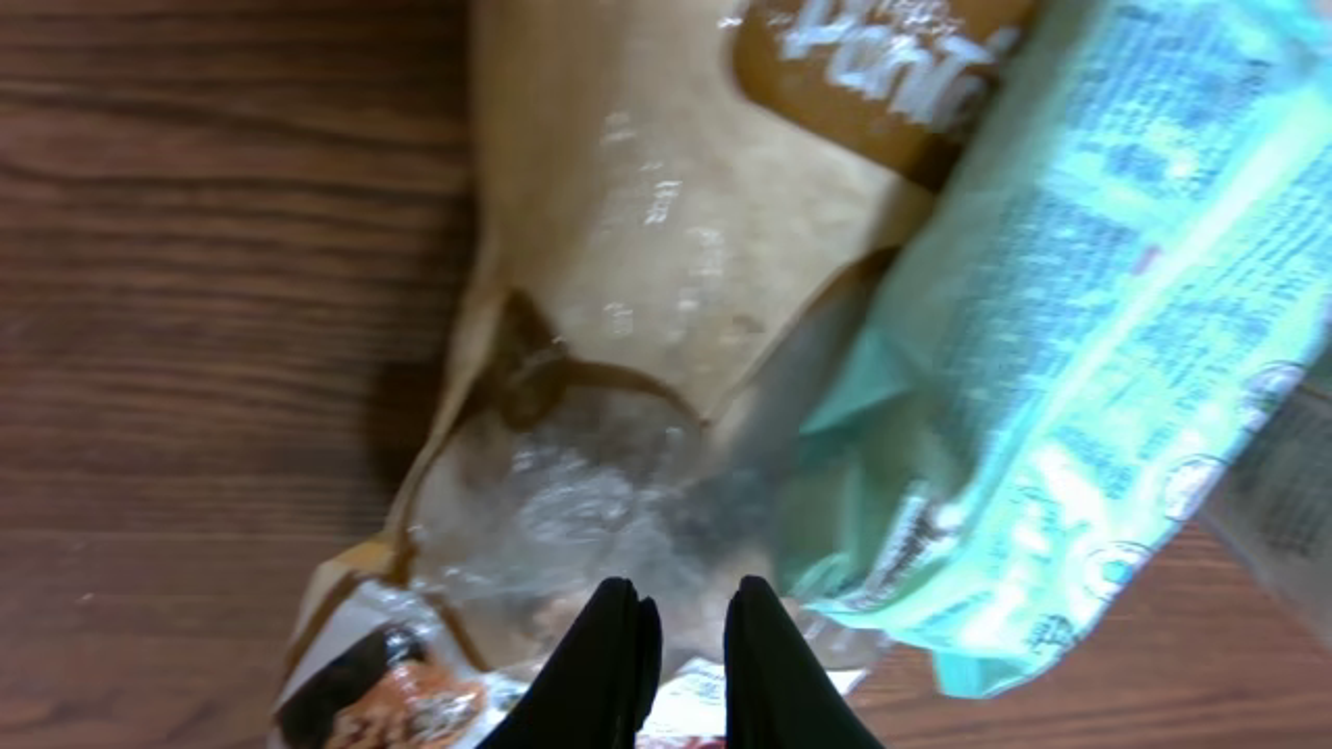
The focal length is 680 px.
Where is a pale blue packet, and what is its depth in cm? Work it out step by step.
Location: (1029, 427)
Edges: (924, 230), (1253, 426)
Apparent size = sqrt((1253 - 924)^2 + (426 - 230)^2) = 383 px
Physical size ≈ 5.7 cm
Depth = focal length * physical size / apparent size = 680 * 5.7 / 383 = 10.1 cm
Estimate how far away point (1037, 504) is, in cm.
9.7
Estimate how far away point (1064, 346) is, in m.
0.090
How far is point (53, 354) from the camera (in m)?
0.137
